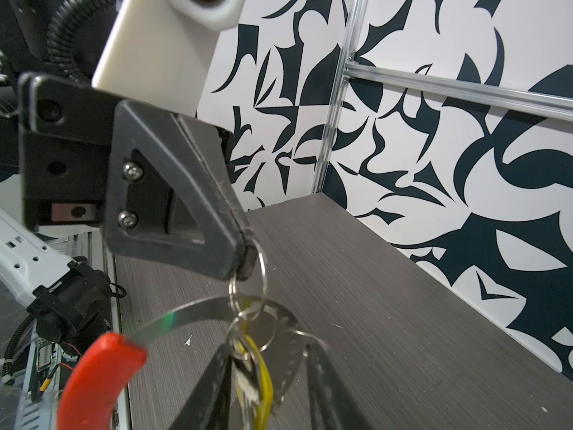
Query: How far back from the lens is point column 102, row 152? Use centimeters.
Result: 10.3
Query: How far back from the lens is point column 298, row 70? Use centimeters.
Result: 71.8
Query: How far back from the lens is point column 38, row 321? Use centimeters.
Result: 30.0
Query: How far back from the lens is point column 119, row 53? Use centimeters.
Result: 10.2
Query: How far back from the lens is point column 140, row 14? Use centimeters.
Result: 9.7
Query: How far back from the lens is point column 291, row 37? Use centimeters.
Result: 65.9
